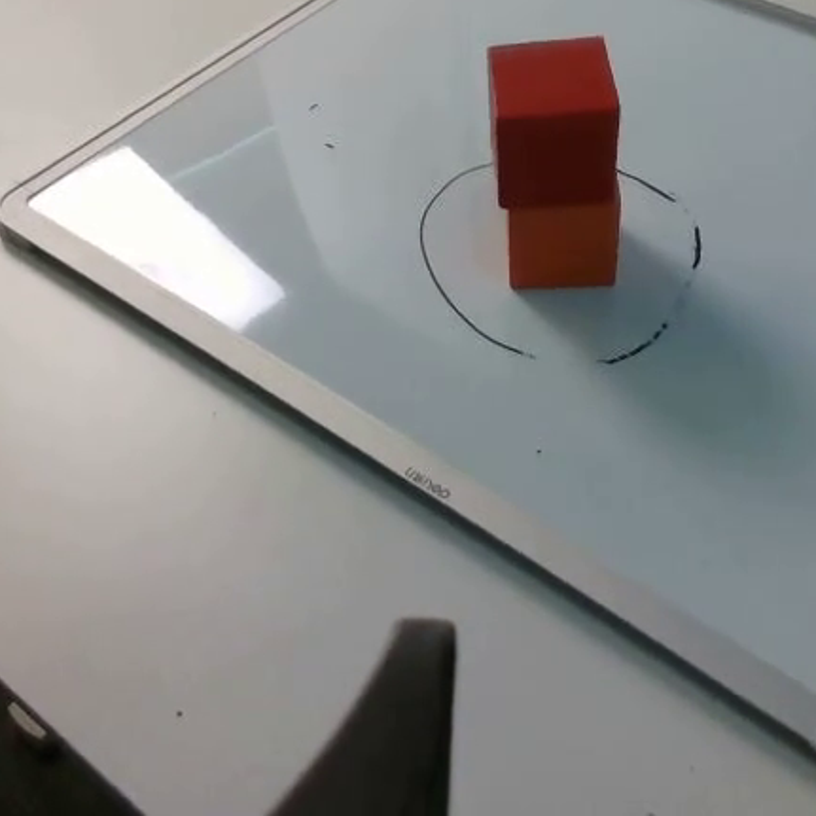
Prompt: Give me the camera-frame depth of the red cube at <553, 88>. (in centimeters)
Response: 46.5cm

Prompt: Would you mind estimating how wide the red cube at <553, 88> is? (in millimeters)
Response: 50mm

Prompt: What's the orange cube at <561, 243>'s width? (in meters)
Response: 0.047m

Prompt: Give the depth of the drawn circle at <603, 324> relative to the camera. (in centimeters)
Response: 51.7cm

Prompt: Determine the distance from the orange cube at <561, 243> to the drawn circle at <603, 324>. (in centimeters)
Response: 4.1cm

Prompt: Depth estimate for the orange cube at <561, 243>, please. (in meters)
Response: 0.509m

